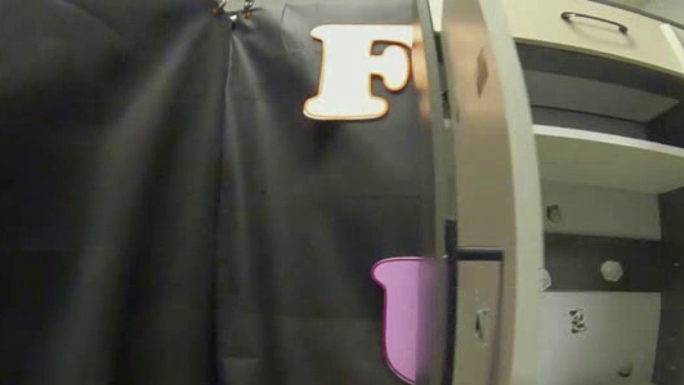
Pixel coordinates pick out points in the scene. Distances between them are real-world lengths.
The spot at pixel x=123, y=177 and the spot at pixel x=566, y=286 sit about 747 millimetres from each other.
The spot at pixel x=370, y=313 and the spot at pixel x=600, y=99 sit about 664 millimetres from each other.
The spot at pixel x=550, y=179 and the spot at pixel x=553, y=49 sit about 277 millimetres from each other.
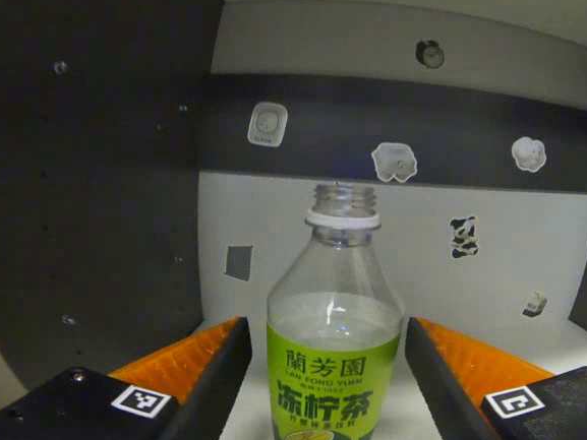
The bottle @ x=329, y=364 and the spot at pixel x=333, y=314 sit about 23 millimetres from each other.
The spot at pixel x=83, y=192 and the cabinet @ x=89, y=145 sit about 31 millimetres from each other.
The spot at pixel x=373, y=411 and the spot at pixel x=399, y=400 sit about 143 millimetres from each other.
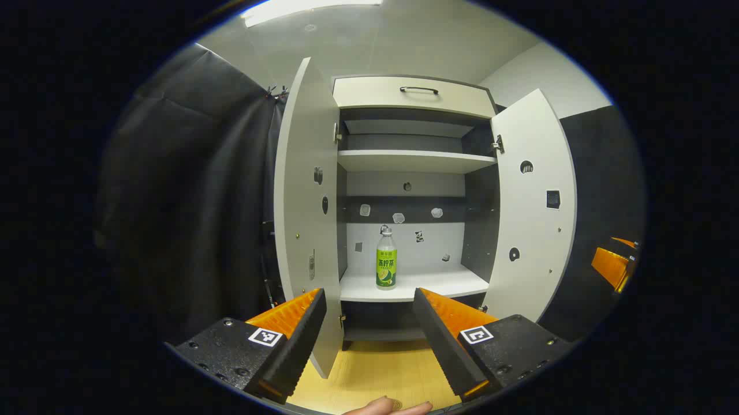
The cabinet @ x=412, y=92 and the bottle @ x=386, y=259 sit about 552 millimetres from each other.
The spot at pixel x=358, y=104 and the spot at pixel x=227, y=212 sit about 624 millimetres from each other.
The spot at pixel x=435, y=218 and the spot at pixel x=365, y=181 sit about 314 millimetres from each other.
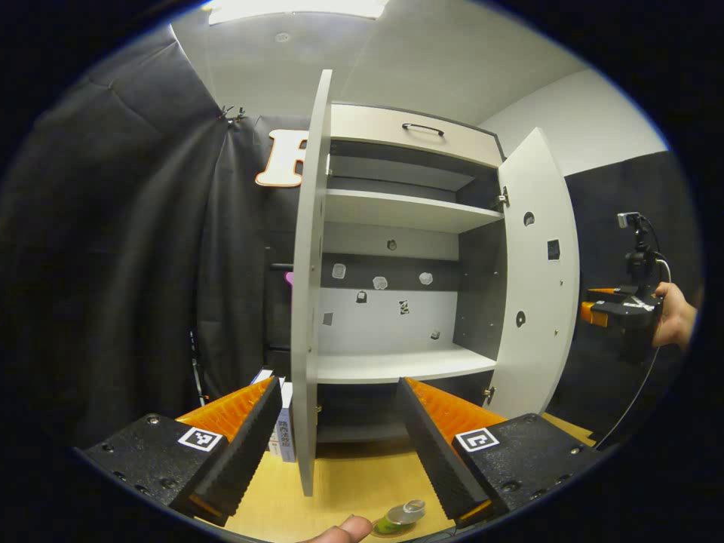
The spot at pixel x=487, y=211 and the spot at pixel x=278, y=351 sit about 832 millimetres from each other.
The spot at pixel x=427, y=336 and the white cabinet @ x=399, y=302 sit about 169 millimetres from each other.
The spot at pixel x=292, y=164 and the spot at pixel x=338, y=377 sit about 793 millimetres from each other.
